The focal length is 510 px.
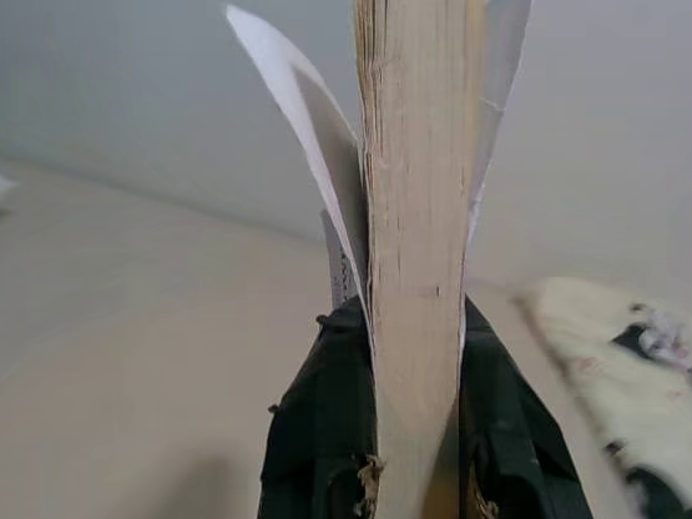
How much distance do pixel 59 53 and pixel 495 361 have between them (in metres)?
1.040

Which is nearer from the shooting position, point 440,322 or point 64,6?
point 440,322

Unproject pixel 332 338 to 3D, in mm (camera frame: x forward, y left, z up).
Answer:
(82, 2, -13)

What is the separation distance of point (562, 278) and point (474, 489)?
0.948 metres

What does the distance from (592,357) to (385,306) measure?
0.812m

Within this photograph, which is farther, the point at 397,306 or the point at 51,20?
the point at 51,20

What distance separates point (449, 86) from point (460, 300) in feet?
0.112

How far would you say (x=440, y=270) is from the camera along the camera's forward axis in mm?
77

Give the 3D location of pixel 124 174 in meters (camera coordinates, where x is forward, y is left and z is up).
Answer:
(0.971, 0.428, 0.165)

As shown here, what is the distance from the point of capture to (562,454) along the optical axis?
0.066m

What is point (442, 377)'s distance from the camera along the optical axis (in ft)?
0.248

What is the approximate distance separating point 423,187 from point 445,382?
3.0 centimetres

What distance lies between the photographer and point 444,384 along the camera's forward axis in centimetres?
7.6

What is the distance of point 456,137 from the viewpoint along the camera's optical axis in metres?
0.081

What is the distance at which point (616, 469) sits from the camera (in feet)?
2.022

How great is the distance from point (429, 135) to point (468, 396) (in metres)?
0.040

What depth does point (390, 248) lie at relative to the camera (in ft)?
0.257

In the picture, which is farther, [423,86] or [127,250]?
[127,250]

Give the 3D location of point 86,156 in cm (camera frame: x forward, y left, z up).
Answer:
(96.3, 49.7, 19.7)

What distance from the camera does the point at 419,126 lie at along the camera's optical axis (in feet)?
0.265

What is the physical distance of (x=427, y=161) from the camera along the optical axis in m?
0.080
